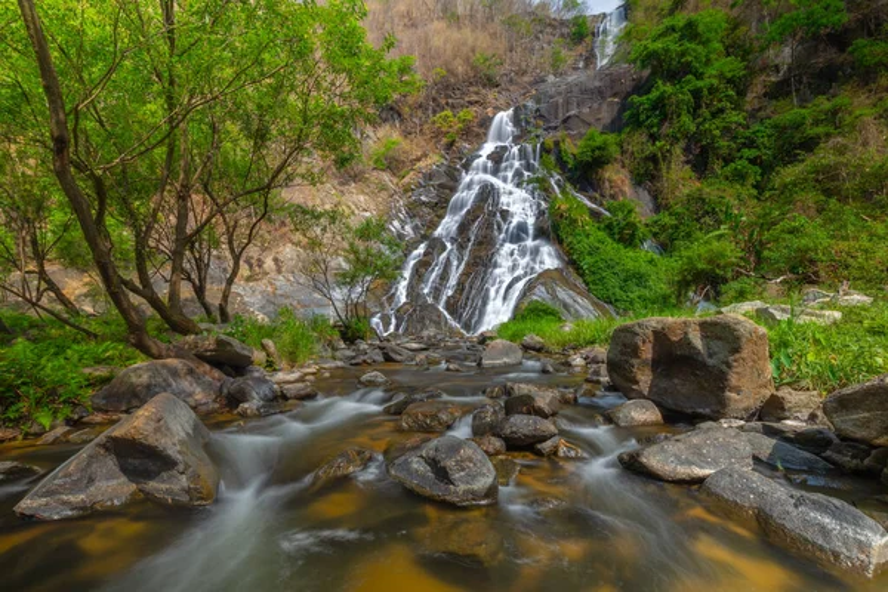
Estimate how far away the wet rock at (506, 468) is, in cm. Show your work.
Edges: (504, 454), (504, 486)
Physical size ≈ 27.9 cm
Size in the image = 486 − 454 = 32 px
Focal length ≈ 400 px
Depth = focal length × physical size ÷ size in the image = 400 × 27.9 ÷ 32 = 348.8 cm
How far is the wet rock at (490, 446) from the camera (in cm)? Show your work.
Edges: (471, 438), (505, 452)
Physical size ≈ 36.2 cm
Size in the image = √((505 − 471)² + (452 − 438)²) = 37 px
Depth = focal length × physical size ÷ size in the image = 400 × 36.2 ÷ 37 = 391.4 cm
